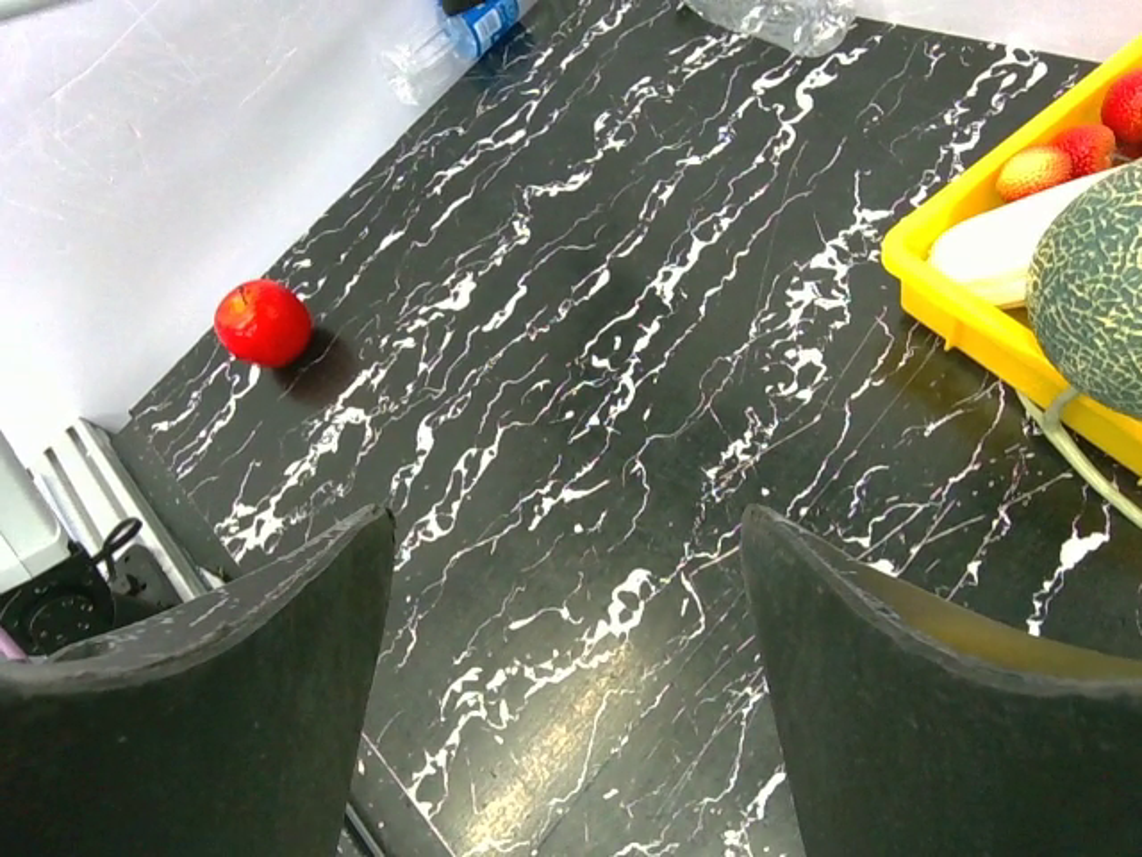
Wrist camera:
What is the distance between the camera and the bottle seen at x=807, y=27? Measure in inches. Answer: I'd estimate 24.2 in.
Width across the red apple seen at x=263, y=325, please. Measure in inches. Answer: I'd estimate 3.1 in.
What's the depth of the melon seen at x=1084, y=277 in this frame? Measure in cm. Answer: Depth: 28.5 cm.
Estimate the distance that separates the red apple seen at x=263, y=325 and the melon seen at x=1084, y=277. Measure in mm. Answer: 579 mm or so.
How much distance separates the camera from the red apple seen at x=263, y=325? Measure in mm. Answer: Depth: 604 mm.
